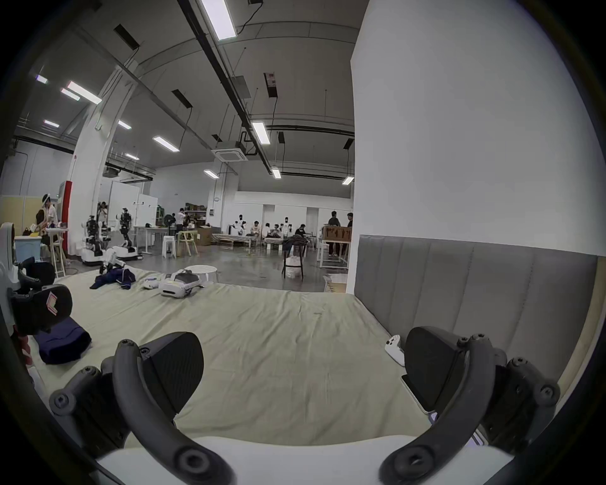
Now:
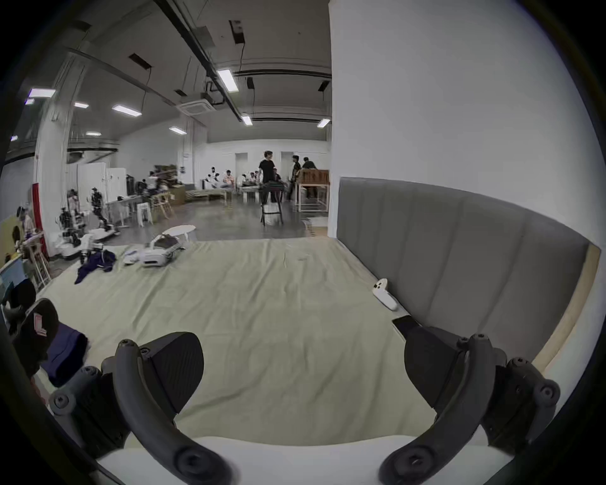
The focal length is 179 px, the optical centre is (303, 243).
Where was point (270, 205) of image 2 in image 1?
[292, 258]
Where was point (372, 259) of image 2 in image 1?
[387, 315]
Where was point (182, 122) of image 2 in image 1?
[216, 167]
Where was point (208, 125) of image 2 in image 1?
[240, 174]
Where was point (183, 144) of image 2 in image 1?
[215, 188]
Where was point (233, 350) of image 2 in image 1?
[235, 387]
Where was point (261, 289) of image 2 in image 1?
[273, 336]
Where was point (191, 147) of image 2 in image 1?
[222, 192]
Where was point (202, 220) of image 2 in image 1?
[225, 264]
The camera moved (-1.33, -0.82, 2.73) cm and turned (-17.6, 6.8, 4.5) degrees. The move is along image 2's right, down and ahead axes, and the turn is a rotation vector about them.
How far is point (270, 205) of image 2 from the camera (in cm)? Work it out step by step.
In image 1: (292, 258)
Lens distortion: small
Corrected for the turn = (292, 258) rotated by (17.6, -6.8, -4.5) degrees = (269, 204)
Parallax in x = 269 - 270 = -1 px, too small to triangulate
Depth by eye ≈ 314.3 cm
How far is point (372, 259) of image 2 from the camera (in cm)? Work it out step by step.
In image 1: (387, 315)
Lens distortion: too large to triangulate
Depth by eye ≈ 68.7 cm
